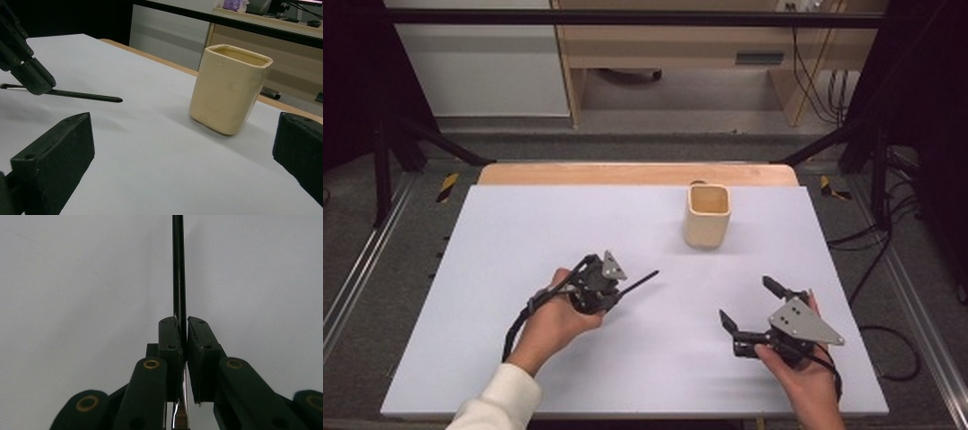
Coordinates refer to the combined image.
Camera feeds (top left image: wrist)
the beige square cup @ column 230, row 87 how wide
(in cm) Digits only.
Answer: 8.4
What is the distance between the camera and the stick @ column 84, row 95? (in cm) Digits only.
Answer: 26.0
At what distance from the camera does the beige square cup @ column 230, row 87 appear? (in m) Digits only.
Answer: 0.244
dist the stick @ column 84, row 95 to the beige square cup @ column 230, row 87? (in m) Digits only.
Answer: 0.190
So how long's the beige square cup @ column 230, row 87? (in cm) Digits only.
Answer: 13.2
